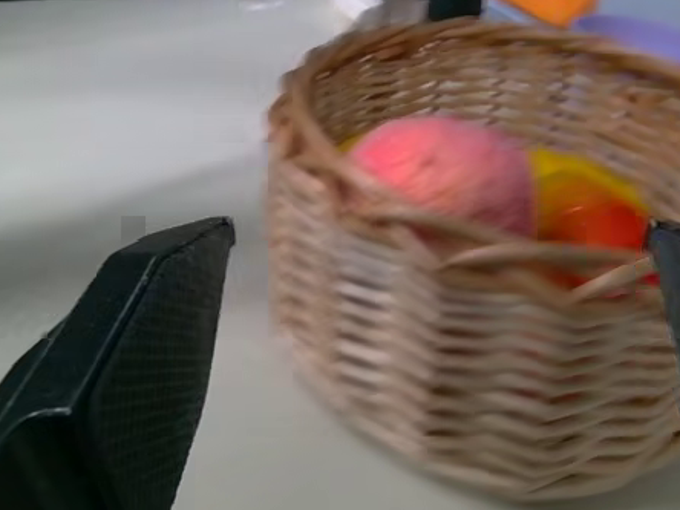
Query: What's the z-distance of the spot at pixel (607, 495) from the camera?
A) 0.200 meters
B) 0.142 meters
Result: A) 0.200 meters
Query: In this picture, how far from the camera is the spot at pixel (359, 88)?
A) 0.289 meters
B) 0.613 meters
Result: A) 0.289 meters
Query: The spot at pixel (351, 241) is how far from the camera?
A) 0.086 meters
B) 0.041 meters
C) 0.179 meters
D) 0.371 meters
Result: C) 0.179 meters
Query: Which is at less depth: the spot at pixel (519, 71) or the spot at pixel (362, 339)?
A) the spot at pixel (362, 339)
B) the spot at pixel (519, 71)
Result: A) the spot at pixel (362, 339)
